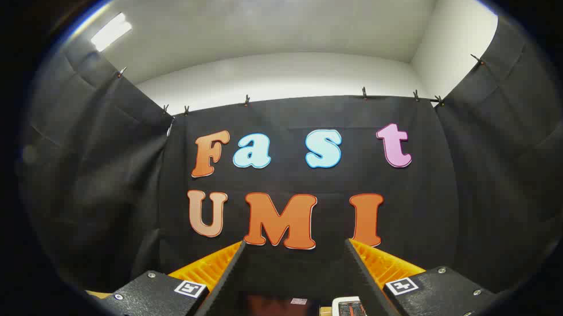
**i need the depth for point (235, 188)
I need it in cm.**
Approximately 92.8 cm

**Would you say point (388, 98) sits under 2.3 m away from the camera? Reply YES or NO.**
YES

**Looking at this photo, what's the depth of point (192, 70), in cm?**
Approximately 231.2 cm

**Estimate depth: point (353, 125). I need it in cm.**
Approximately 94.1 cm

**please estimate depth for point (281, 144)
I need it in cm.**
Approximately 98.1 cm

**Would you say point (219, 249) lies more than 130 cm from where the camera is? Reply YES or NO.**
NO

